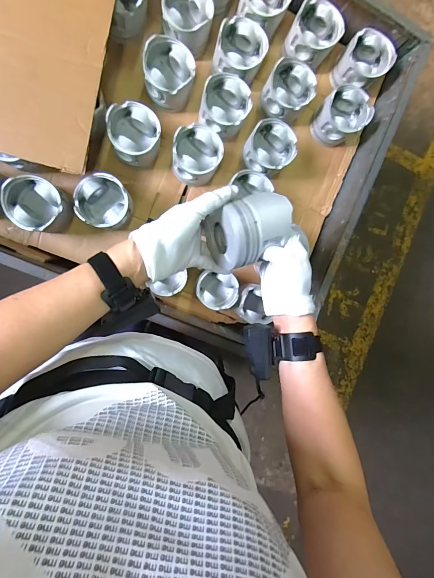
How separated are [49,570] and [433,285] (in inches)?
66.34

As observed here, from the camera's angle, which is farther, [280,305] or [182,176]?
[182,176]

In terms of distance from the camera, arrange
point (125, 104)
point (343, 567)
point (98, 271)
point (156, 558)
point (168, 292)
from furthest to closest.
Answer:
point (168, 292), point (125, 104), point (98, 271), point (343, 567), point (156, 558)

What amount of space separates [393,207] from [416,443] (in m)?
1.13

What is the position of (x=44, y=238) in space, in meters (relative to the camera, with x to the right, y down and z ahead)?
(-0.343, -0.100, 0.625)

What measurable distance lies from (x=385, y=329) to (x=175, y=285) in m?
1.27

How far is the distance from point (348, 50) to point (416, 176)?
942mm

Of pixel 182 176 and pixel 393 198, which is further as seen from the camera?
pixel 393 198

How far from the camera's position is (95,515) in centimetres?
17.1

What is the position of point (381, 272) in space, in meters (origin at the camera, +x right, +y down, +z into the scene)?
(0.722, -0.074, 1.380)

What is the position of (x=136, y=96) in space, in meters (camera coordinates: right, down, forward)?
(-0.160, -0.385, 0.628)

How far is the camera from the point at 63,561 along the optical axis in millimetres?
151

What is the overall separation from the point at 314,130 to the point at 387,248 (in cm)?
88.2

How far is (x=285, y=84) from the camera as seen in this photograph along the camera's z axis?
0.64 metres

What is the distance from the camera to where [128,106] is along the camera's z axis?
1.837ft

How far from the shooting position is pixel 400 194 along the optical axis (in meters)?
1.32

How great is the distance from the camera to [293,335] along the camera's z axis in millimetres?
401

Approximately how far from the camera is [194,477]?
0.687ft

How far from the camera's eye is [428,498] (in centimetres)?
153.9

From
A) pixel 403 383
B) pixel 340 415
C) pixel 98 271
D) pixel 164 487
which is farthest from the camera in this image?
pixel 403 383

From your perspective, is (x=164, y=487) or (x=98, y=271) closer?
(x=164, y=487)

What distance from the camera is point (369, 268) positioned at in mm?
1354

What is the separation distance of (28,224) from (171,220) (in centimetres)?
34.0
